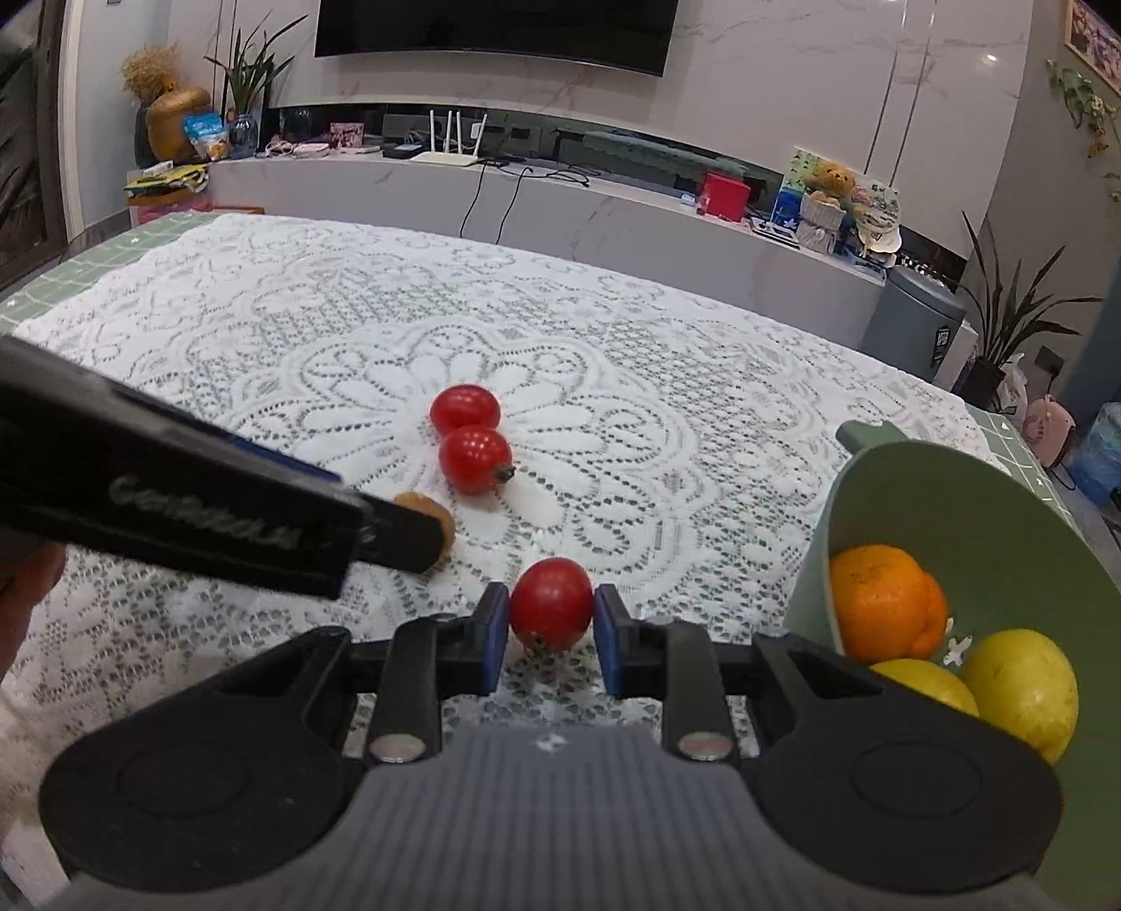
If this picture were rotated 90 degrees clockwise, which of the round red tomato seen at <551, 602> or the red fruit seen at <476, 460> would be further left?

the round red tomato

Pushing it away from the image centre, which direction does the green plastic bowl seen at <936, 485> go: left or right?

right

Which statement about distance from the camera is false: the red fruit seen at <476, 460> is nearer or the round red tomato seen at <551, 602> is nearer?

the red fruit is nearer

